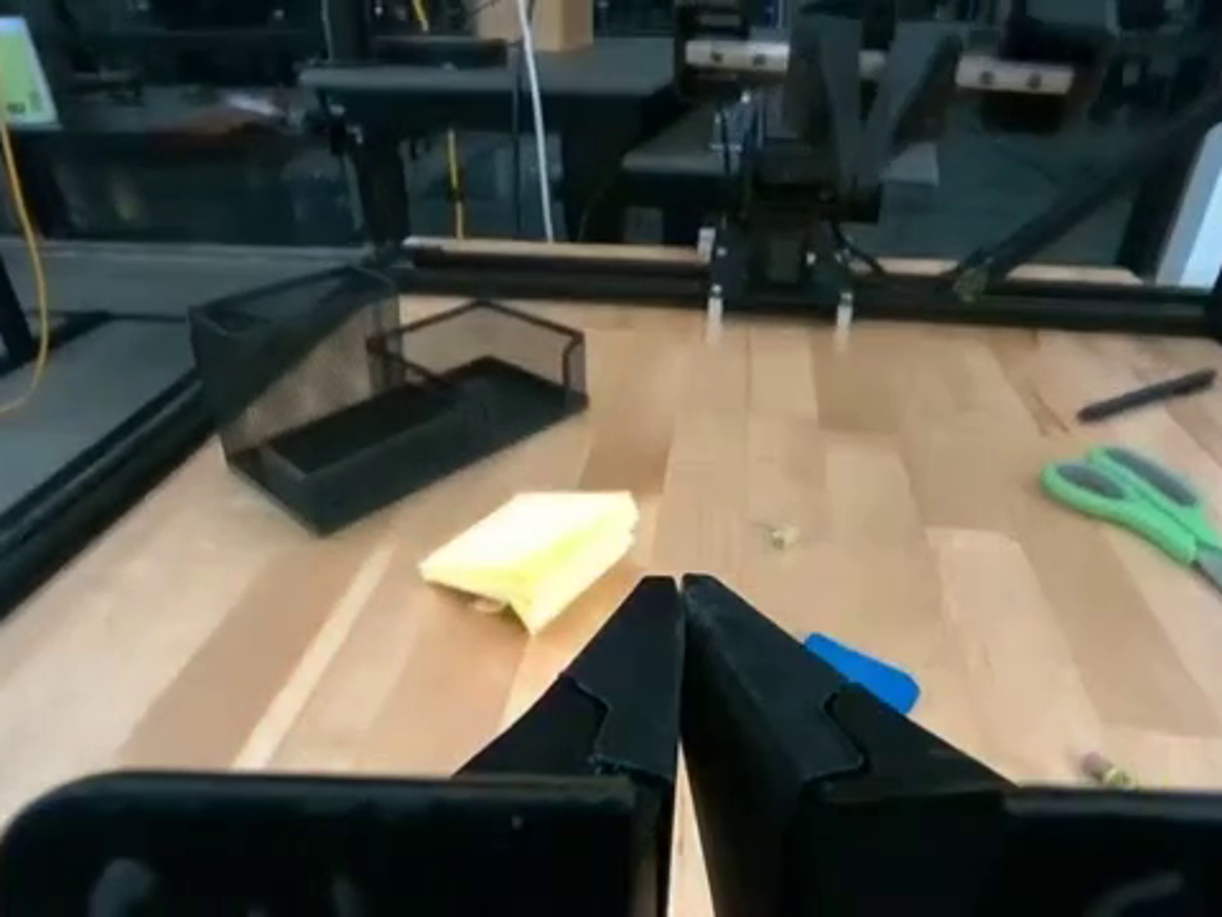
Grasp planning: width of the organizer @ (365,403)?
5.2 in.
